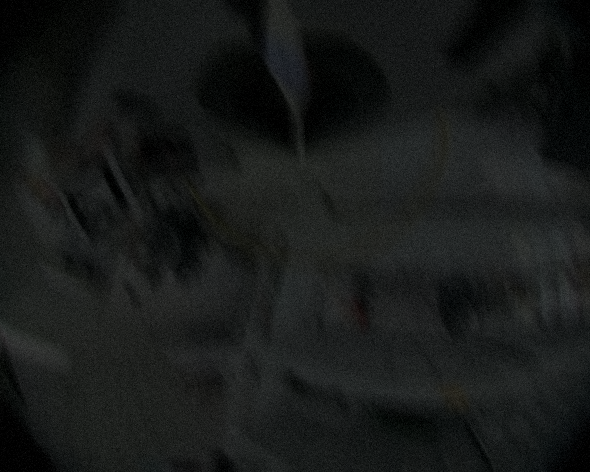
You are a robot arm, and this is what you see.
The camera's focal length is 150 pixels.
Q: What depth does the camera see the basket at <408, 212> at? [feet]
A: 0.7 ft
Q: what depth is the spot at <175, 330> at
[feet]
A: 10.3 ft
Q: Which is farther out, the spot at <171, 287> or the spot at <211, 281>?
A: The spot at <211, 281>
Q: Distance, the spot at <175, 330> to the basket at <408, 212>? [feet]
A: 16.9 ft
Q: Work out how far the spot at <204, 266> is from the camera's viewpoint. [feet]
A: 11.9 ft
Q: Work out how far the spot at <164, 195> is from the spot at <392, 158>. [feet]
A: 9.8 ft
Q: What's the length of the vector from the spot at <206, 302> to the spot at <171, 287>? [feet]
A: 3.8 ft
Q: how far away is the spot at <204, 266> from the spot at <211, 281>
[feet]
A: 2.9 ft
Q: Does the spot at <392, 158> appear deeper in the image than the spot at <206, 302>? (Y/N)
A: N
